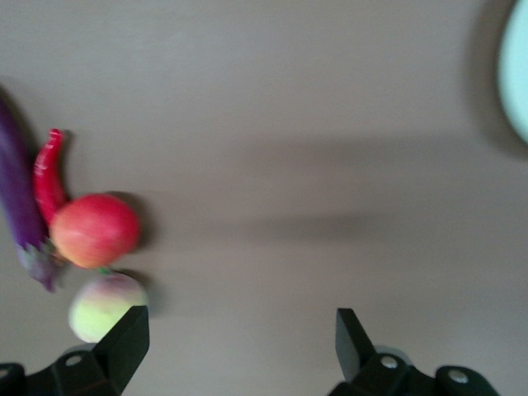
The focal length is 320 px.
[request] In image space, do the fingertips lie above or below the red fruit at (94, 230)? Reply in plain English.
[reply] The fingertips appear below the red fruit at (94, 230) in the frame.
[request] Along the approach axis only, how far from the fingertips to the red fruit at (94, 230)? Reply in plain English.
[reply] The forward offset of the red fruit at (94, 230) from the gripper's fingertips along the gripper's pointing direction is 6.0 in.
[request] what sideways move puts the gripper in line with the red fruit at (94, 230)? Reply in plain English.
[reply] The side-to-side move that centers the gripper on the red fruit at (94, 230) is 6.2 in left.
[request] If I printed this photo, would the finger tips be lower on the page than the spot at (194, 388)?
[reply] No.
